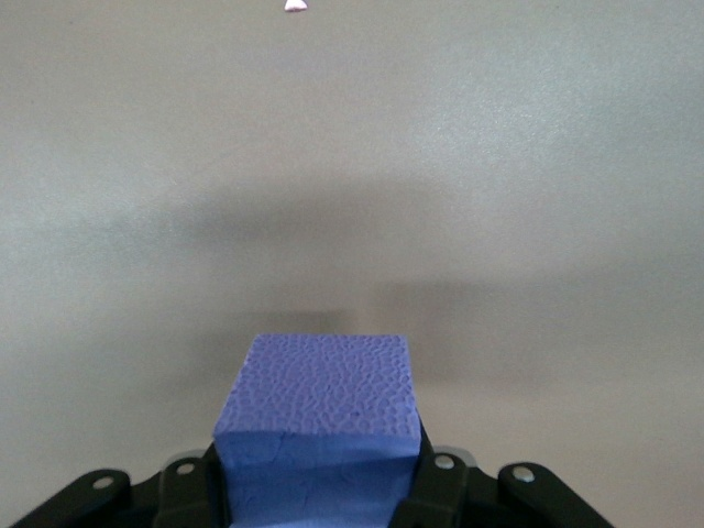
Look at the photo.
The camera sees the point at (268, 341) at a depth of 0.170 m.
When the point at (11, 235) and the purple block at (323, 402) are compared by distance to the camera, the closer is the purple block at (323, 402).
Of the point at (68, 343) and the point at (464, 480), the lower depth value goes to the point at (464, 480).
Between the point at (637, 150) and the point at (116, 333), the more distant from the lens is the point at (116, 333).
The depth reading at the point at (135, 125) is 0.222 m.
